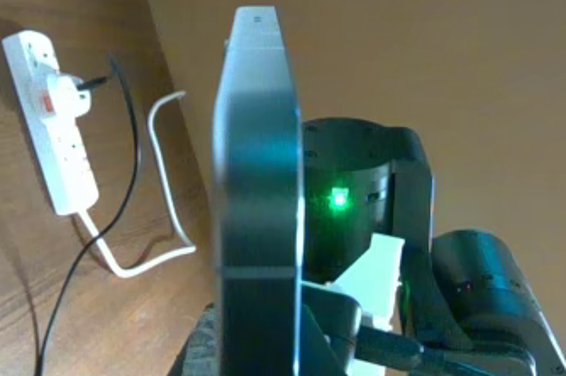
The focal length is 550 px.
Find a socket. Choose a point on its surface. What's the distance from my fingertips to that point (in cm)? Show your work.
Where the fingertips would meet: pixel (256, 332), depth: about 9.5 cm
Socket: pixel (55, 104), depth: about 57.4 cm
Forward = object depth - fingertip depth = 57.4 - 9.5 = 47.9 cm
Right of the fingertips: about -21.5 cm
Down from the fingertips: about -6.9 cm
Distance = sqrt(forward^2 + right^2 + down^2) = sqrt(47.9^2 + (-21.5)^2 + (-6.9)^2) = 53.0 cm
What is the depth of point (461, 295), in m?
0.270
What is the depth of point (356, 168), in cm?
23.8
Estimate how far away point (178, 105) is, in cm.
101.2
